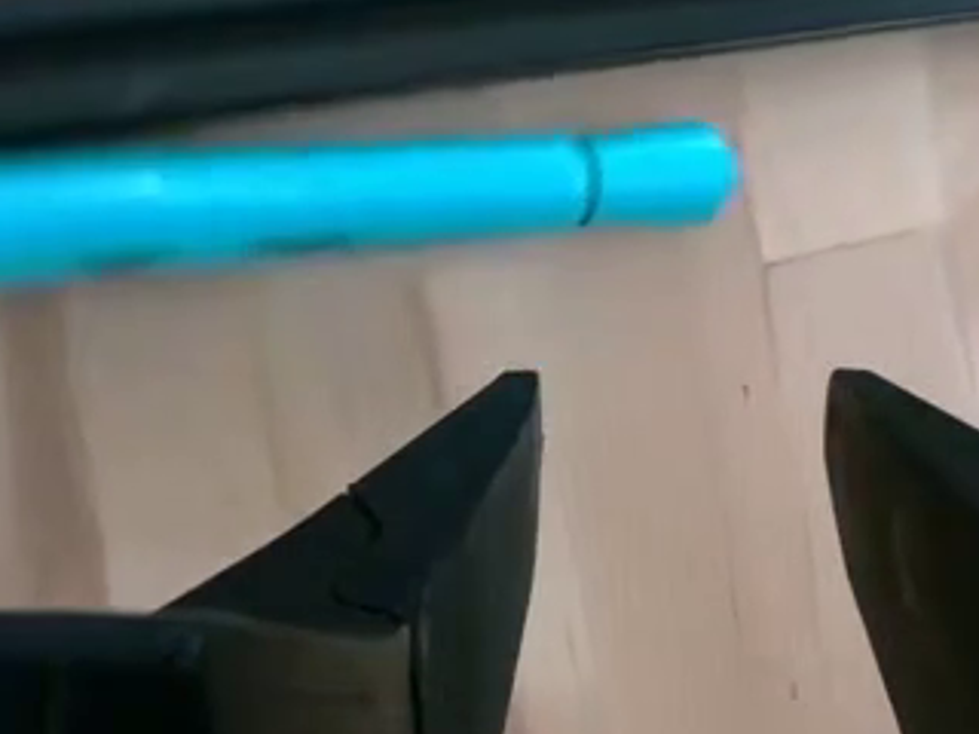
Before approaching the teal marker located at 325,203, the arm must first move 4.4 centimeters to the left and 1.1 centimeters up.
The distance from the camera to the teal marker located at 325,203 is 14.3 centimeters.
